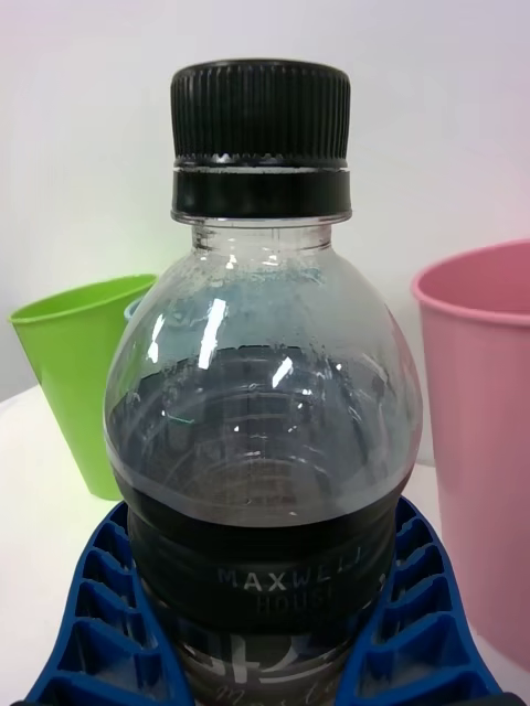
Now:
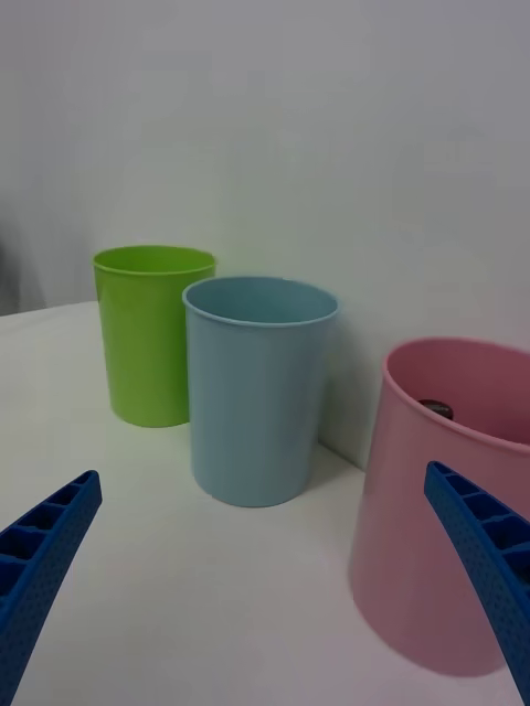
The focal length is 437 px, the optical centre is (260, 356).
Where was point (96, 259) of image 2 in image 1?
[17, 314]
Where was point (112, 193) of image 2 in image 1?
[26, 257]
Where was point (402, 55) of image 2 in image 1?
out of view
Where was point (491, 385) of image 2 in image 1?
out of view
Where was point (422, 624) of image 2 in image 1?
out of view
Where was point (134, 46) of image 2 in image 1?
out of view
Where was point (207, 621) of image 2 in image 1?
out of view
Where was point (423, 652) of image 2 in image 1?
out of view
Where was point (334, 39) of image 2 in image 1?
out of view
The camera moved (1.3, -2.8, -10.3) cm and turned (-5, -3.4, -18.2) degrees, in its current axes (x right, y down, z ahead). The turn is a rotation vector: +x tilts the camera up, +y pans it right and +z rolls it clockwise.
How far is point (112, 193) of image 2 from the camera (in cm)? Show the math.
Match in image 1: (26, 257)
Lens distortion: small
Without the rotation = (26, 257) rotated by (5, 3.4, 18.2) degrees = (100, 155)
Disparity in y = 155 − 193 = -38 px
Pixels from centre = 155 − 356 = -201 px
Depth = (focal length × move down − pixels from centre × move ahead) ÷ disparity = (437 × (-2.8) − (-201) × (-10.3)) ÷ (-38) = (-1223.6 − 2070.3) ÷ (-38) = -3293.9 ÷ (-38) = 86.7 cm
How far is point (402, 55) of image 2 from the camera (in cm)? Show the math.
Match in image 1: out of view, so can't triangulate
Depth ≈ 39.1 cm
